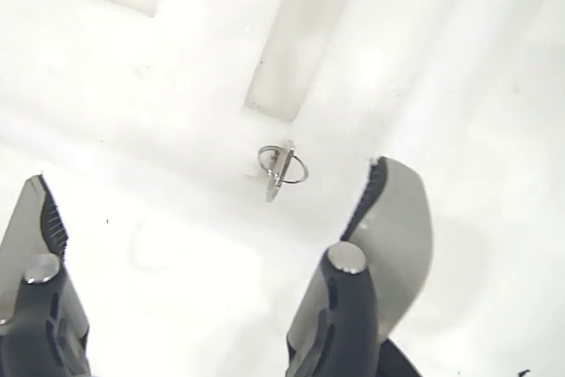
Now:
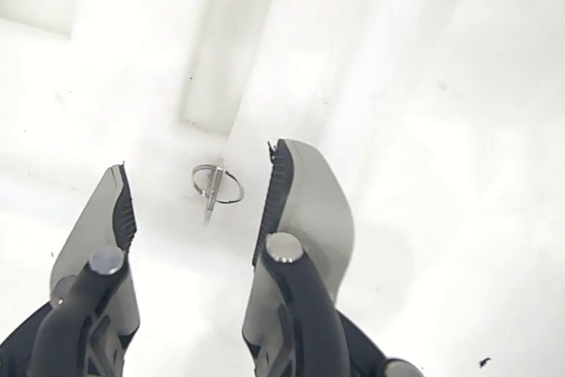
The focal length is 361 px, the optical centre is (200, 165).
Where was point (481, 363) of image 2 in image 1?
[520, 374]
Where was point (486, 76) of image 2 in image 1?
[562, 84]
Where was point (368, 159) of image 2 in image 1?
[430, 157]
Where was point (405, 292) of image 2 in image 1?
[451, 294]
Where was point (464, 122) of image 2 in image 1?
[534, 128]
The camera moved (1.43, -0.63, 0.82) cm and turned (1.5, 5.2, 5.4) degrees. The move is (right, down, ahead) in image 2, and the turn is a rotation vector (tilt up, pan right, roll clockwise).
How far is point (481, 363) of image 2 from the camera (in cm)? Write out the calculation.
In image 1: (520, 374)
Lens distortion: too large to triangulate
Depth by eye: about 19.5 cm
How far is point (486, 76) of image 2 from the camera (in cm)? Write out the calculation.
In image 1: (562, 84)
Lens distortion: too large to triangulate
Depth by eye: about 14.9 cm
